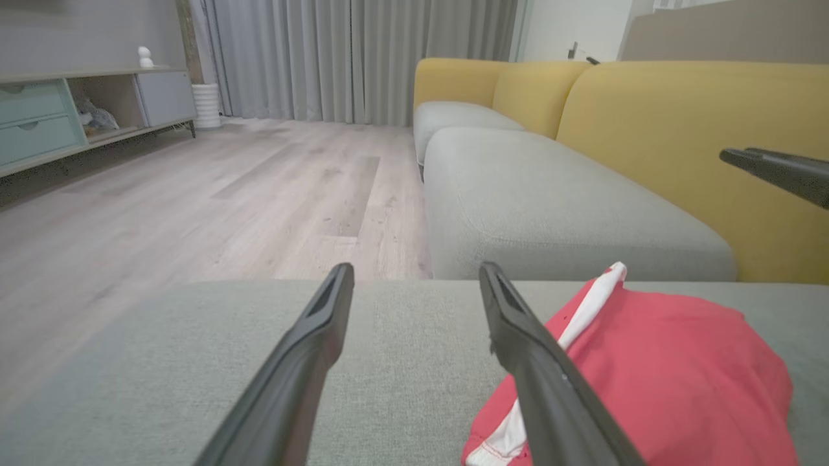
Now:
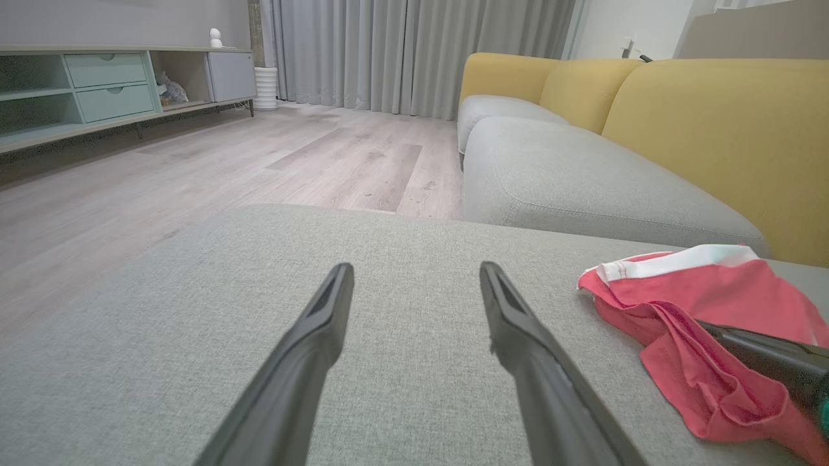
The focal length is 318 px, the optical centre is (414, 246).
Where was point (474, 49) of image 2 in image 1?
[423, 52]
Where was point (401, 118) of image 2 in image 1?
[356, 128]
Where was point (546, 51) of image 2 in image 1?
[494, 51]
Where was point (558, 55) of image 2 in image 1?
[506, 56]
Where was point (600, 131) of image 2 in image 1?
[554, 135]
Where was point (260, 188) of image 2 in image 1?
[206, 223]
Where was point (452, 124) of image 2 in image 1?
[408, 131]
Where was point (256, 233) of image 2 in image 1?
[175, 350]
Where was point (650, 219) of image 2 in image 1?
[621, 243]
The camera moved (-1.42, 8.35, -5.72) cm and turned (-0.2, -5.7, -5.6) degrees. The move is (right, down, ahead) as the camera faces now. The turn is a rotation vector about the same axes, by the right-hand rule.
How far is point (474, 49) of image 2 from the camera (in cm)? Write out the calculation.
Match in image 1: (423, 52)
Lens distortion: small
With the camera's turn undone = (423, 52) rotated by (0.2, 5.7, 5.6) degrees = (474, 52)
Parallax in y = 52 − 49 = 3 px, too small to triangulate
Depth ≈ 311.2 cm
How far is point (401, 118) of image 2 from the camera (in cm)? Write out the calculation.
Match in image 1: (356, 128)
Lens distortion: small
With the camera's turn undone = (356, 128) rotated by (0.2, 5.7, 5.6) degrees = (400, 125)
Parallax in y = 125 − 118 = 7 px, too small to triangulate
Depth ≈ 318.3 cm
